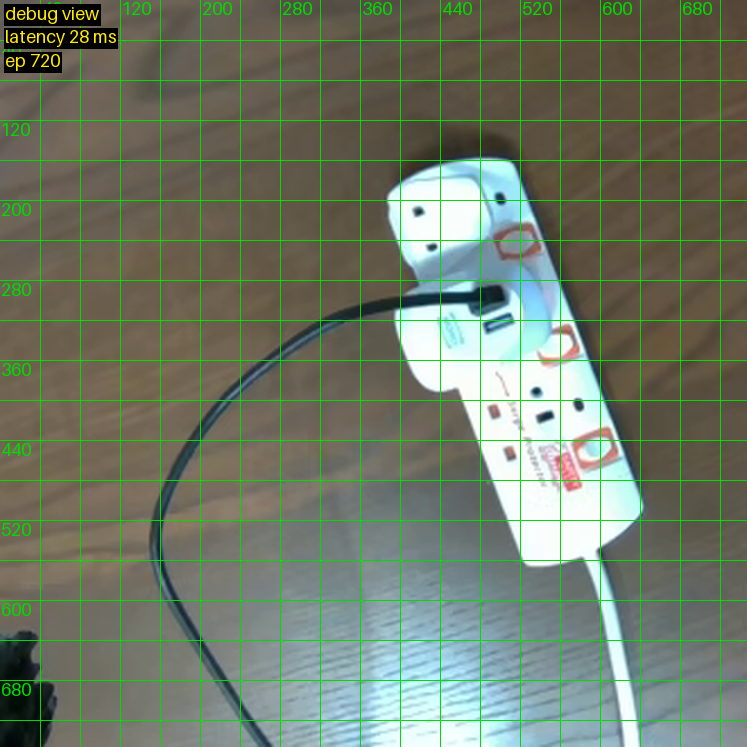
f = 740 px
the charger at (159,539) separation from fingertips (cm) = 35.9
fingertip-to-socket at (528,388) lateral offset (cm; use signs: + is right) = +7.5
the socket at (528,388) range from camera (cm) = 36.3
